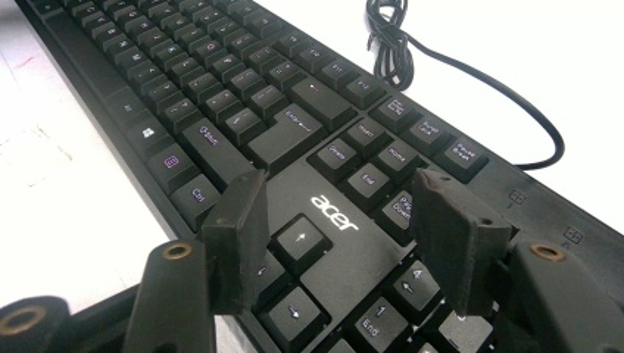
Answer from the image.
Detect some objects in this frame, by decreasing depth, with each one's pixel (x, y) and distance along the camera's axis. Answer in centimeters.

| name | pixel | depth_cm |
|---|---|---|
| black coiled cable | [393, 62] | 20.0 |
| black keyboard | [195, 96] | 16.9 |

